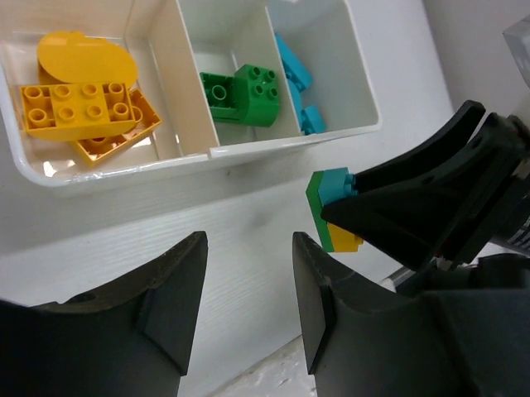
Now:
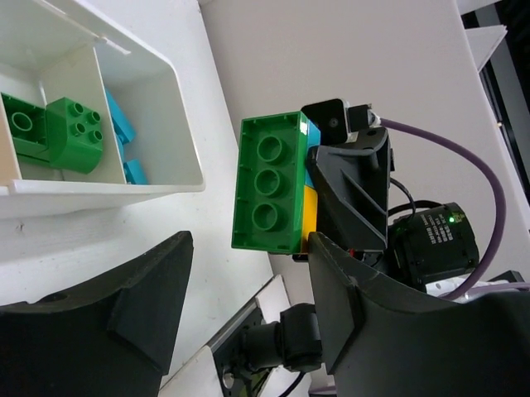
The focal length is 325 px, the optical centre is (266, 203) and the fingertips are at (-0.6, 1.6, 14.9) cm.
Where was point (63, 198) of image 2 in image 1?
[248, 155]
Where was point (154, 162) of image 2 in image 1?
[330, 105]
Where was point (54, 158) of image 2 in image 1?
[242, 118]
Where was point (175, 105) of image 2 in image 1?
[349, 43]
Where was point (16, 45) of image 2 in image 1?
[214, 20]
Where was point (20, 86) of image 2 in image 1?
[217, 59]
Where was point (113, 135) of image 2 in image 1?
[286, 89]
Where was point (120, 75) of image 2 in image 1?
[294, 23]
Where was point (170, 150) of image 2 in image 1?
[344, 91]
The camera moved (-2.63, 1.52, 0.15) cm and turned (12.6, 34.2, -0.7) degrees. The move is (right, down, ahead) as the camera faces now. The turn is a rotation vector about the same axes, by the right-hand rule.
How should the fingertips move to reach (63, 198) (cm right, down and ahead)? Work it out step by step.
Same point in image 1: (248, 155)
Lens distortion: small
With the camera's turn undone = (248, 155) rotated by (-12.6, -34.2, 0.7) degrees = (19, 225)
Disparity in x = 19 - 63 = -44 px
Pixels from centre = 19 - 266 = -247 px
Depth = (focal length · move right - pixels from centre · move ahead) / disparity = (325 · (-2.63) - (-247) · 0.15) / (-44) = (-854.75 - (-37.05)) / (-44) = -817.7 / (-44) = 18.6 cm
Right of the camera ≈ -11.8 cm
Down from the camera ≈ -0.2 cm
Offset = (right, down, depth) - fingertips = (-11.8, -0.2, 18.6) - (-0.6, 1.6, 14.9) = (-11.2, -1.8, 3.7) cm
Between the fingers? no
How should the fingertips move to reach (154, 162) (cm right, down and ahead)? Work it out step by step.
Same point in image 1: (330, 105)
Lens distortion: small
With the camera's turn undone = (330, 105) rotated by (-12.6, -34.2, 0.7) degrees = (129, 177)
Disparity in x = 129 - 154 = -25 px
Pixels from centre = 129 - 266 = -137 px
Depth = (focal length · move right - pixels from centre · move ahead) / disparity = (325 · (-2.63) - (-137) · 0.15) / (-25) = (-854.75 - (-20.55)) / (-25) = -834.2 / (-25) = 33.4 cm
Right of the camera = (x - centre x) · depth / focal length = (154 - 266) · 33.4 / 325 = -11.5 cm
Down from the camera = (y - centre y) · depth / focal length = (162 - 203) · 33.4 / 325 = -4.2 cm
Offset = (right, down, depth) - fingertips = (-11.5, -4.2, 33.4) - (-0.6, 1.6, 14.9) = (-10.9, -5.8, 18.5) cm
Between the fingers? no
